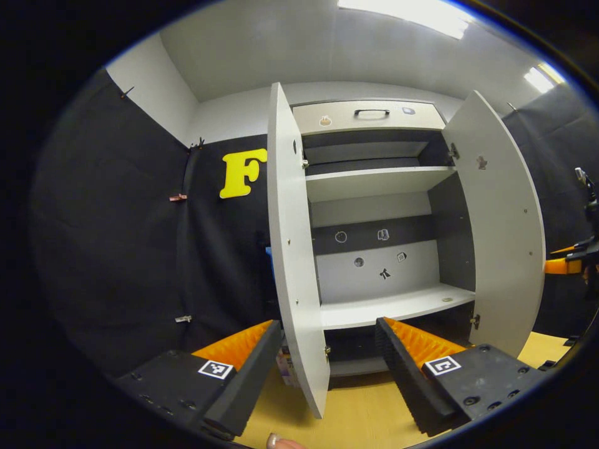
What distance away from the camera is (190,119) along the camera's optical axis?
141.1 centimetres

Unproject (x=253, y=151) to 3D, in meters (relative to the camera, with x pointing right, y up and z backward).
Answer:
(-0.272, 0.472, -1.054)

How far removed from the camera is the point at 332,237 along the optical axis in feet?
2.484

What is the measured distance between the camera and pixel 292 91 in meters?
1.584

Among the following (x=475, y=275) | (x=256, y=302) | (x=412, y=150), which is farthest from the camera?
(x=256, y=302)

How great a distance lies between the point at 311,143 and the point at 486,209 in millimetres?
576

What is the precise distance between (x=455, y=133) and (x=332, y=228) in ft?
1.934

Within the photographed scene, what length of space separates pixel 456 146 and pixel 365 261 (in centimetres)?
57.1

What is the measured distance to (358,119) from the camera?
0.523 meters

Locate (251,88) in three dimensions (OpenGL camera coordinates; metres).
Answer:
(-0.529, 1.495, -1.486)

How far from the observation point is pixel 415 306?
46.5 cm

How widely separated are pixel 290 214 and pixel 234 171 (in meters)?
0.847

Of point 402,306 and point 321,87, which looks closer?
point 402,306

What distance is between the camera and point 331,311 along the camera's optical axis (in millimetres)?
575

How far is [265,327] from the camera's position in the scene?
0.135m

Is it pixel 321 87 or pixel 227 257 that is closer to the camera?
pixel 227 257

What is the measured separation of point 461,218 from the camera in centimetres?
47.7

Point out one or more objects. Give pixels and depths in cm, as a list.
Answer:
- cabinet (375, 187): 64.6 cm
